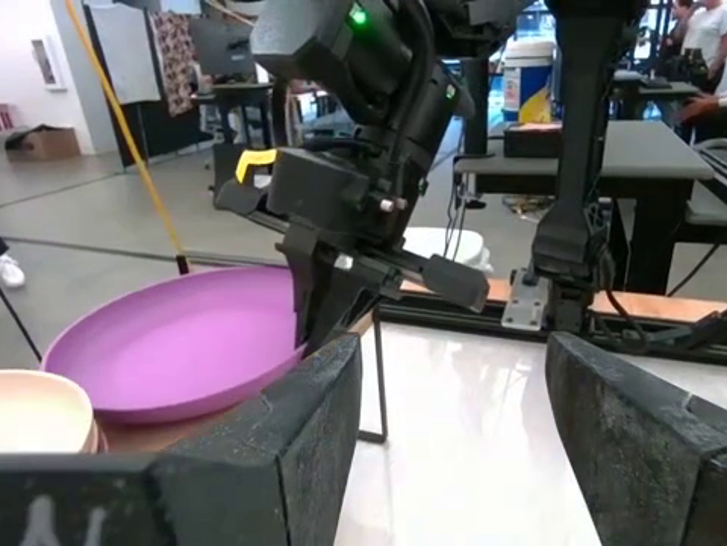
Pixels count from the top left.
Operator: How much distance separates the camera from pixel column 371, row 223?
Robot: Estimated at 291 mm.
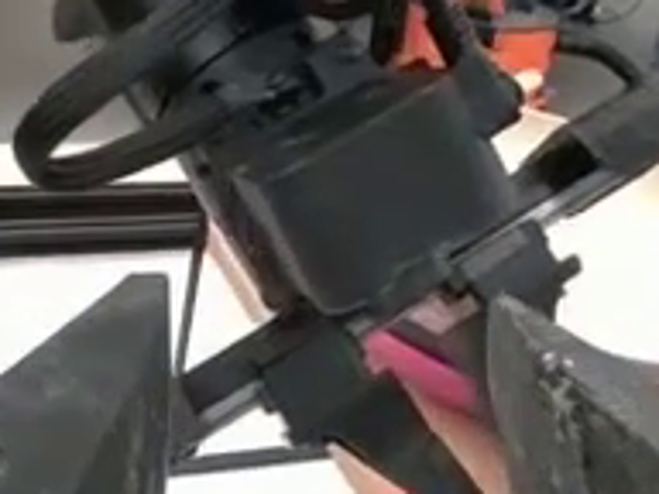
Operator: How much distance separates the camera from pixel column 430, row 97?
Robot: Estimated at 255 mm.
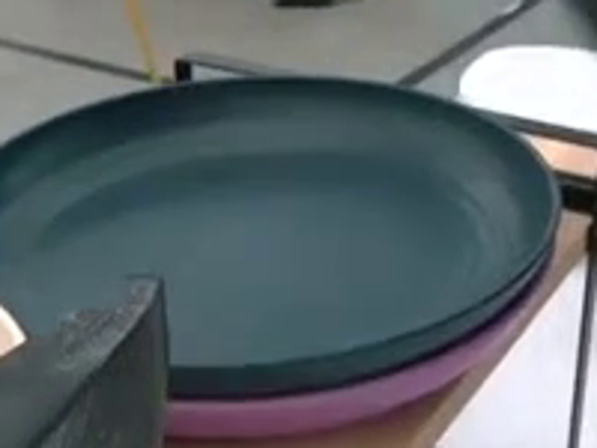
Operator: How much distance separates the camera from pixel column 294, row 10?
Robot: Estimated at 3656 mm.
